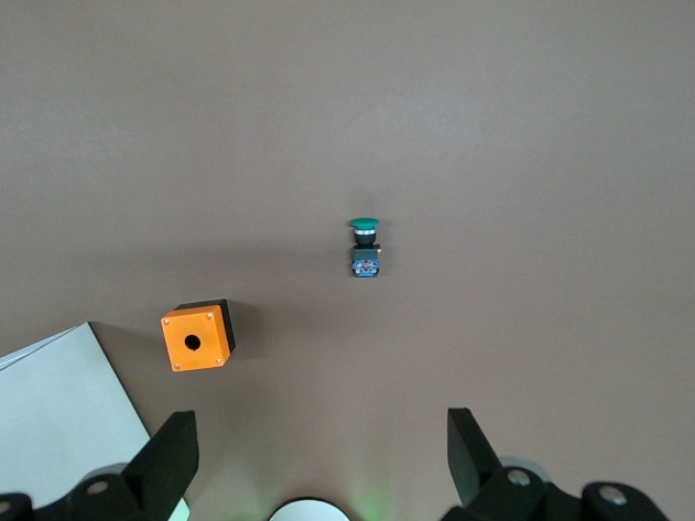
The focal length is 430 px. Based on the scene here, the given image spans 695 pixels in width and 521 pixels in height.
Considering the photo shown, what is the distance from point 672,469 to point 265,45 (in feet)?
2.91

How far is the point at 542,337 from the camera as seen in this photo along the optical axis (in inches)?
24.85

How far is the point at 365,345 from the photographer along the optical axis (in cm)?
63.8

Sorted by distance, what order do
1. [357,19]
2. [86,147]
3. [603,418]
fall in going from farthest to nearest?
[603,418] > [86,147] > [357,19]

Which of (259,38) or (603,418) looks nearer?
(259,38)

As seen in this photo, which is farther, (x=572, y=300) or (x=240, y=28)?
(x=572, y=300)

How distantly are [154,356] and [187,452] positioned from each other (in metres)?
0.56

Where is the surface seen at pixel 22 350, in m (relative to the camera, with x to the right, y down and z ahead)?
(-0.466, 0.130, 0.609)

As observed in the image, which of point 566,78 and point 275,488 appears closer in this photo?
point 566,78

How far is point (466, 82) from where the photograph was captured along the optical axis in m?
0.56

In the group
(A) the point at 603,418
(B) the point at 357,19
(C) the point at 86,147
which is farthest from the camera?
(A) the point at 603,418

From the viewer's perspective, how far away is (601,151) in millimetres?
575

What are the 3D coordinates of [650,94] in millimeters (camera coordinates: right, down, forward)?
(403, -221, 559)

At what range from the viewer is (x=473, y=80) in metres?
0.56

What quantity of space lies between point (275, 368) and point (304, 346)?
5.7 centimetres

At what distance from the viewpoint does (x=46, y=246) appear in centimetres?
61.2

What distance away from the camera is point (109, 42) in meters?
0.56

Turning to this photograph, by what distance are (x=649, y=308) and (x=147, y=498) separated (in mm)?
711

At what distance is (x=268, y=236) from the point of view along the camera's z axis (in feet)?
1.99

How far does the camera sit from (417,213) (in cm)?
59.7

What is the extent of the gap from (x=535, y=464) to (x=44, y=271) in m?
0.81

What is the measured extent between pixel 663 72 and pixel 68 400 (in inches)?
34.57

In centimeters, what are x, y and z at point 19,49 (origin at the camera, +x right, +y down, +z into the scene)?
(-43.1, -27.8, 56.0)
